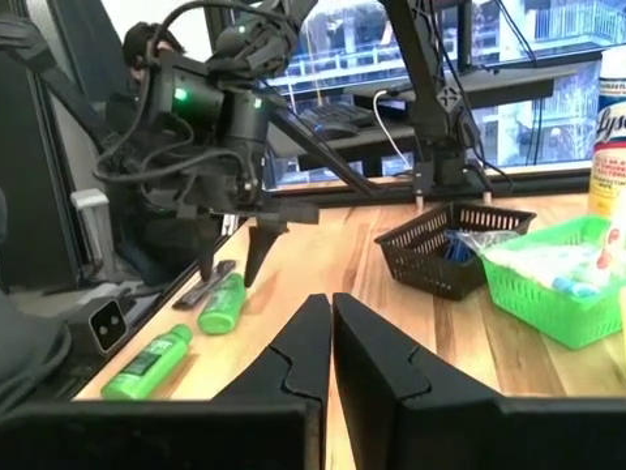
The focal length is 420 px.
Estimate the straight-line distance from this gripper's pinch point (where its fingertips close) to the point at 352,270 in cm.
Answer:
43.3

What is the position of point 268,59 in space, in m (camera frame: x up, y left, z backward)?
(0.178, 0.046, -0.429)

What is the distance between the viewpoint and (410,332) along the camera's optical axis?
0.404m

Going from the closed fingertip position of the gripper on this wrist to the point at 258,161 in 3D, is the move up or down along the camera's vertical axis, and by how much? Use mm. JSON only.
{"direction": "up", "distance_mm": 94}

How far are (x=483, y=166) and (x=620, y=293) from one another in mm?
454

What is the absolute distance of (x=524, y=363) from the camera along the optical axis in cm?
34.7

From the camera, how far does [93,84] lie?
2324 mm

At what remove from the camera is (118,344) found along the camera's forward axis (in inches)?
16.87

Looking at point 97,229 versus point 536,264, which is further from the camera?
point 97,229

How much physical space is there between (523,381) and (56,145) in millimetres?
2715

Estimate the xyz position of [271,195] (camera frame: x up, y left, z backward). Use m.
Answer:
(0.080, 0.084, -0.858)

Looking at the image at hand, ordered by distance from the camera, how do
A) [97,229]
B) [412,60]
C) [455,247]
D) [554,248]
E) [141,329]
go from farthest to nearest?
1. [97,229]
2. [412,60]
3. [455,247]
4. [141,329]
5. [554,248]

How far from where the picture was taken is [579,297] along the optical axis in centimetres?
33.0

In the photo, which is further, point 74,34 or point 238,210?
point 74,34

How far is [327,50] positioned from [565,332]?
11.235 feet

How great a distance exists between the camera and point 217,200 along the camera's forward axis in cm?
42.0

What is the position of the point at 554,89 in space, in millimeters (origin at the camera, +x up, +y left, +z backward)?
(396, -658, -1180)

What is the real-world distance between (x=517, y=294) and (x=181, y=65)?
0.373 m

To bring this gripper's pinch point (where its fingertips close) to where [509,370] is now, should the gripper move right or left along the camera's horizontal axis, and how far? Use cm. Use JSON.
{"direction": "right", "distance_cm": 15.0}

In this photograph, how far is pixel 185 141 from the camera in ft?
1.355

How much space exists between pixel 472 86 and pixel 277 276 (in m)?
0.892

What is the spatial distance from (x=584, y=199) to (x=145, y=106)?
63.4 centimetres

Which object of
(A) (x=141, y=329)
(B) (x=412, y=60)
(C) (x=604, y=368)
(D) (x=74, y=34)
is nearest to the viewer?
(C) (x=604, y=368)

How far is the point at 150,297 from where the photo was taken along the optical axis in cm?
52.4

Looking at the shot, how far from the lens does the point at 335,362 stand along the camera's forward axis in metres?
0.095

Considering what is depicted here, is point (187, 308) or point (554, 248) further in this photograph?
point (187, 308)

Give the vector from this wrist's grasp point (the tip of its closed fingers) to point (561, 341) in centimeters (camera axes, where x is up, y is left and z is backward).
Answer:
(-6.9, -20.0, -25.0)
